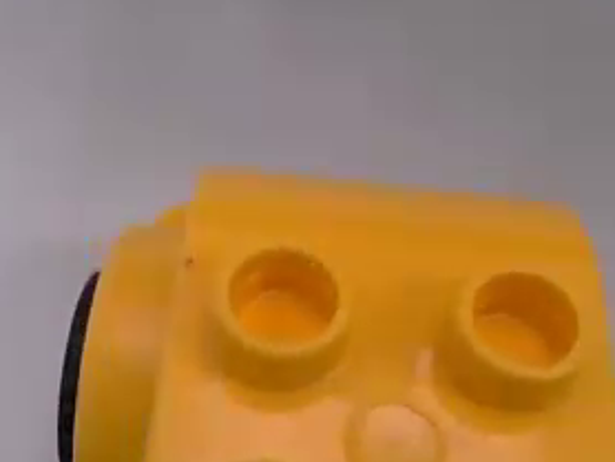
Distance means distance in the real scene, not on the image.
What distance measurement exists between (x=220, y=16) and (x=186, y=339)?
0.344 feet

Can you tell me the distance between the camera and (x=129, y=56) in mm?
156

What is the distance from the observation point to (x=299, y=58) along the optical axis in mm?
160

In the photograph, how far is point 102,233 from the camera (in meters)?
0.13

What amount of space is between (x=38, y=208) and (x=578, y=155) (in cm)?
9.1

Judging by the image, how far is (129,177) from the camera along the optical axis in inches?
5.51

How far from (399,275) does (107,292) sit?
3.4 cm

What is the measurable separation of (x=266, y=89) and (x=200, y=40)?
0.02 meters

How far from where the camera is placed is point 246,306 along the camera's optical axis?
0.07 meters

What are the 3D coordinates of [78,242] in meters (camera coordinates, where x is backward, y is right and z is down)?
(-0.132, -0.035, 0.002)

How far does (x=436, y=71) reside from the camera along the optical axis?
16.1 centimetres

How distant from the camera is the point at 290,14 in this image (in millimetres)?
166

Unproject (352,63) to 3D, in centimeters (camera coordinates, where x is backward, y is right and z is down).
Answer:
(-16.0, 0.8, -3.1)

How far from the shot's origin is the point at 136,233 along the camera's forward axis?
101mm

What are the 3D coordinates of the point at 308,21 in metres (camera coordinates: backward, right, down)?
(-0.166, 0.000, -0.040)

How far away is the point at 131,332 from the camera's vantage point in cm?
8.9
